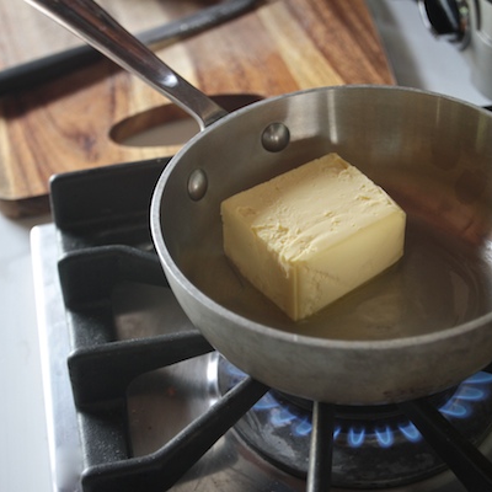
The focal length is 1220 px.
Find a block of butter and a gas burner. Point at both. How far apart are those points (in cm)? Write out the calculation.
Block of butter: pixel (313, 235), depth ≈ 55.6 cm
Gas burner: pixel (363, 431), depth ≈ 54.2 cm
Gap in the image plane ≈ 9.0 cm
Depth gap = 55.6 - 54.2 = 1.4 cm
Distance = sqrt(gap in the image plane^2 + depth gap^2) = sqrt(9.0^2 + 1.4^2) = 9.1 cm
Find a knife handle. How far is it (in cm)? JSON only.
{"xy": [28, 74], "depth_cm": 77.5}
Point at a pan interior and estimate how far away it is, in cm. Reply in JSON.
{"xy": [420, 172], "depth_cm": 63.3}
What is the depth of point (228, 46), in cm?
80.4
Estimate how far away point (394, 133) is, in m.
0.621
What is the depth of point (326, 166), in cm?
59.6
